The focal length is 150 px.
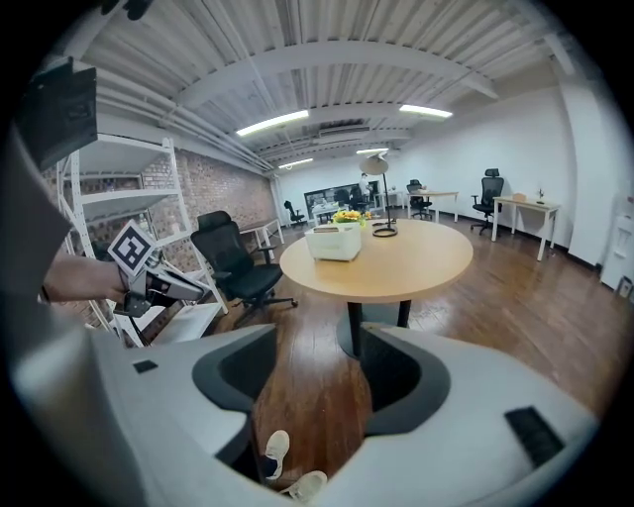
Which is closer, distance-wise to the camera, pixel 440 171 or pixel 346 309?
pixel 346 309

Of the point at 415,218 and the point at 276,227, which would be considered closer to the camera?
the point at 415,218

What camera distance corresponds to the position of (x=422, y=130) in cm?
318.9

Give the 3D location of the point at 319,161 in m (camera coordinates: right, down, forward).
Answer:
(0.097, -3.246, 5.033)

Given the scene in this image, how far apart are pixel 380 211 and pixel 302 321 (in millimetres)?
5443

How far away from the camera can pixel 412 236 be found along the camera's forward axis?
26.96 inches

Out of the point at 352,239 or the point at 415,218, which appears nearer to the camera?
the point at 352,239

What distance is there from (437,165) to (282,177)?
5151mm

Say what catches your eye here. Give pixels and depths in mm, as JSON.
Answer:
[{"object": "box", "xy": [334, 243], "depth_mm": 536}]

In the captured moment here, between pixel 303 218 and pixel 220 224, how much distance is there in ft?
15.47

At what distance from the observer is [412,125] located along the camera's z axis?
3.28 m

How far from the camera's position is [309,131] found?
10.986 ft

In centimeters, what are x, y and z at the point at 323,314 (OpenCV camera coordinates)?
(6.1, 59.8, 131.5)

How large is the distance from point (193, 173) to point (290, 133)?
8.487 feet

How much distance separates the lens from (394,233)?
0.74 meters

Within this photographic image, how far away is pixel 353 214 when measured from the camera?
0.68 m

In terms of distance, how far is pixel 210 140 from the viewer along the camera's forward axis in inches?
78.27

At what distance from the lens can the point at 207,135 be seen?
1799 mm
